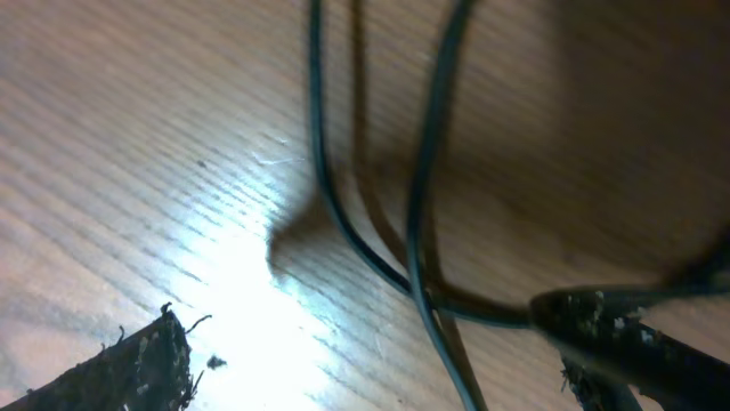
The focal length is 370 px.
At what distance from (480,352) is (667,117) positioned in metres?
0.09

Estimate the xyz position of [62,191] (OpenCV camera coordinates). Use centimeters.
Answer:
(-10.7, -0.5, 13.1)

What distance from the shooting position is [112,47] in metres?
0.12

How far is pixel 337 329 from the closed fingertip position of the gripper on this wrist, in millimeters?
39

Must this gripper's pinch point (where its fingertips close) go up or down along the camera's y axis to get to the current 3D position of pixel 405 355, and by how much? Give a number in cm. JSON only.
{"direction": "down", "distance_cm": 1.9}

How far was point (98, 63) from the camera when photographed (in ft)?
0.40

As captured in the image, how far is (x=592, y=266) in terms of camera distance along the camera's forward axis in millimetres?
119

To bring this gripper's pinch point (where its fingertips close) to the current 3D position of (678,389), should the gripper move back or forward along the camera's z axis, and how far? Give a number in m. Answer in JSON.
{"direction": "back", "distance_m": 0.036}

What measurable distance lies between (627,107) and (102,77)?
166mm

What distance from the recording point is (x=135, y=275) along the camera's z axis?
13.5 cm

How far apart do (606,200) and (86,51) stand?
0.571 feet

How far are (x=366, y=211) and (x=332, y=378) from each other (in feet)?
0.21

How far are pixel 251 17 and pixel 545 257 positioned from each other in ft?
0.39

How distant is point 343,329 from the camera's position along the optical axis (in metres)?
0.13

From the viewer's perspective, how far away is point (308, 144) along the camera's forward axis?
0.392 ft

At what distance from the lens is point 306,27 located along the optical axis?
11.3 cm

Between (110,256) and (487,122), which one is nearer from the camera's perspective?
(487,122)

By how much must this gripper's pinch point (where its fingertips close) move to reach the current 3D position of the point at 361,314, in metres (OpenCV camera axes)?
(0.000, 0.004, 0.035)

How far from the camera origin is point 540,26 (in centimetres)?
10.7

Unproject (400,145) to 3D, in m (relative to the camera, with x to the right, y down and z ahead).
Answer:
(0.012, -0.018, 0.117)

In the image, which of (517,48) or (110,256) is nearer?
(517,48)

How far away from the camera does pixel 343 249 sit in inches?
4.95

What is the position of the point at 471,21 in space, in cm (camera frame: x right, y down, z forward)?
(3.2, -5.4, 10.8)

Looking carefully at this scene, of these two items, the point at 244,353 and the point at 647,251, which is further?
the point at 244,353
